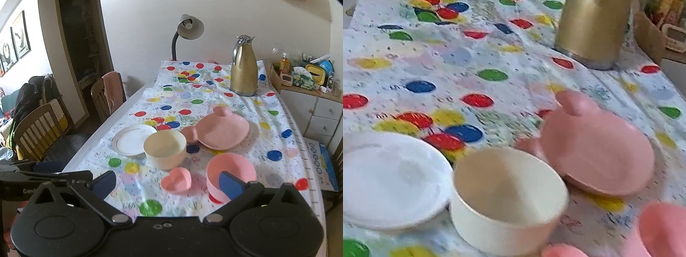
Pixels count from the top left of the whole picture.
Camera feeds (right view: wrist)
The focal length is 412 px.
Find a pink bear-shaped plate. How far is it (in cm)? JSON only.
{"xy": [597, 149], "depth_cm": 55.8}
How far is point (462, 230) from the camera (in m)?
0.386
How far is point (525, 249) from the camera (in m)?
0.377
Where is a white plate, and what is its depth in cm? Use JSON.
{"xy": [382, 180], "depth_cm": 44.7}
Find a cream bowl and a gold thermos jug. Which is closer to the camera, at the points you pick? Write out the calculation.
Cream bowl: pixel (508, 202), depth ≈ 44.3 cm
Gold thermos jug: pixel (594, 7), depth ≈ 71.1 cm
Depths: 44.3 < 71.1
Closer to the camera: cream bowl
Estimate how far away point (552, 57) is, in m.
0.746
